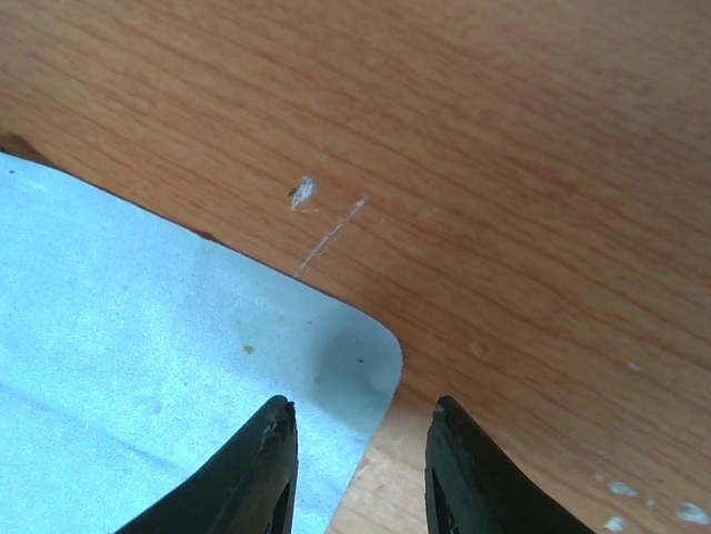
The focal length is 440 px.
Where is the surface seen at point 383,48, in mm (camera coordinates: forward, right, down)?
(94, 6, -47)

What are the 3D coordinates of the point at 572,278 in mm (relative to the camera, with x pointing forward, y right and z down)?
(95, 48, 3)

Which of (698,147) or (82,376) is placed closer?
(698,147)

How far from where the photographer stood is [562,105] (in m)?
0.09

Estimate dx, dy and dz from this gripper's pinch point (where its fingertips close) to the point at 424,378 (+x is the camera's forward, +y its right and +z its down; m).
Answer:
(0.007, 0.015, -0.006)

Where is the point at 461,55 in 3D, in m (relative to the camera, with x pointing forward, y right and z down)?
(0.092, 0.023, -0.044)

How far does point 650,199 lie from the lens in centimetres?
9.0

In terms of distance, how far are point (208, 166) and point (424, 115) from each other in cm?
5.2

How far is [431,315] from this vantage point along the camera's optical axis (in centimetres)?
10.1

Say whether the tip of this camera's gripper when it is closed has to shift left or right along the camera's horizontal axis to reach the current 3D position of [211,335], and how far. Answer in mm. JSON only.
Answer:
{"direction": "left", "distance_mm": 37}

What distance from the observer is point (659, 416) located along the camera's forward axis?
0.10 metres

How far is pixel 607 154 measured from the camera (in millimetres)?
90

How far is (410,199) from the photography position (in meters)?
0.10

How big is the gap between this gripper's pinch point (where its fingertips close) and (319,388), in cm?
1.5

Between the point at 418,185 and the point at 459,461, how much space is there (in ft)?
0.18

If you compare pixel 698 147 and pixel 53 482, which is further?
pixel 53 482

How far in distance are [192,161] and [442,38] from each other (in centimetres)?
6.3

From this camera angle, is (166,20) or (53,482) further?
(53,482)

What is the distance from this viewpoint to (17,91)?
0.351 ft

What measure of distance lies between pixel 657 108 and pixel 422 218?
5.2cm

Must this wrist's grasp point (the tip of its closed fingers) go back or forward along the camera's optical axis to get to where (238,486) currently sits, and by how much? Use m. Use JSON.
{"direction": "back", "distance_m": 0.037}

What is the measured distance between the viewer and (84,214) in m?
0.11

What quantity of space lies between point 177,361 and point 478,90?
0.10m

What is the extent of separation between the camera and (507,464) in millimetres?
64

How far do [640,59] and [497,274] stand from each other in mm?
52
